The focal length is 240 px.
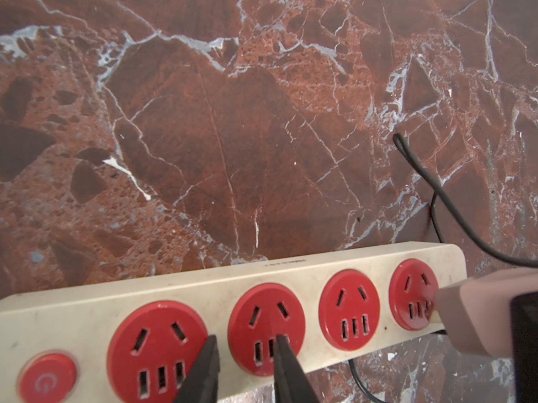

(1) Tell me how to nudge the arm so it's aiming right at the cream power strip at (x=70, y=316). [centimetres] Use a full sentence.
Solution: For the TCP to aim directly at the cream power strip at (x=70, y=316), the required in-plane correction is 6.0 centimeters left and 2.1 centimeters up.
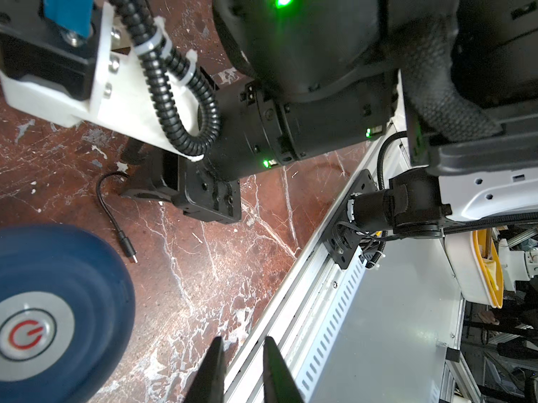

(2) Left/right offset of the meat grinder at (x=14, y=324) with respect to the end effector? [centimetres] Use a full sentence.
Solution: The TCP must translate sideways to align with the meat grinder at (x=14, y=324), by 8.6 centimeters left.
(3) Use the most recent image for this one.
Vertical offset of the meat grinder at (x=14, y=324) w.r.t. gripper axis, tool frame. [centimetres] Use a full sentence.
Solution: In the gripper's frame, the meat grinder at (x=14, y=324) sits relative to its pointing line, up or down, at 1.2 centimeters up.
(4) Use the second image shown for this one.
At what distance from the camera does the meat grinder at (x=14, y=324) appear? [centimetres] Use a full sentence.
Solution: From where the picture was taken, the meat grinder at (x=14, y=324) is about 9.0 centimeters away.
